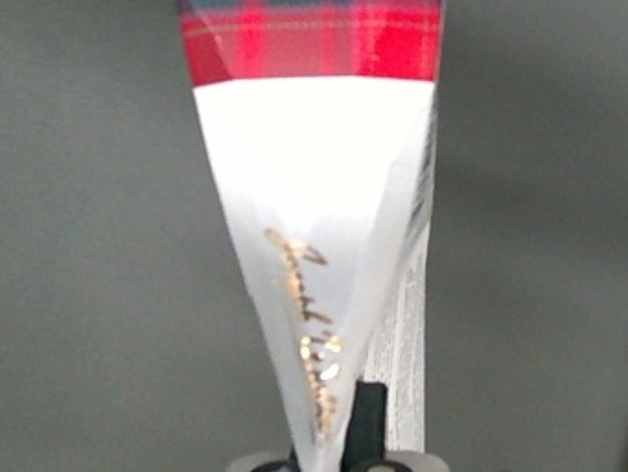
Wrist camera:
Operator: How far from the camera would you say the box at x=325, y=159 is? (Unit: cm) Leave out the unit.
Robot: 11.5
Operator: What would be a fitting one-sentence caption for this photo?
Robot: A white package with gold script lettering and a red tartan pattern stands out against a plain grey background.
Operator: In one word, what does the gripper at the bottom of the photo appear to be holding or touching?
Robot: Box
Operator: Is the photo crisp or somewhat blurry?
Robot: Somewhat blurry
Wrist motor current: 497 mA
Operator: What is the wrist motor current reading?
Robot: 497 mA
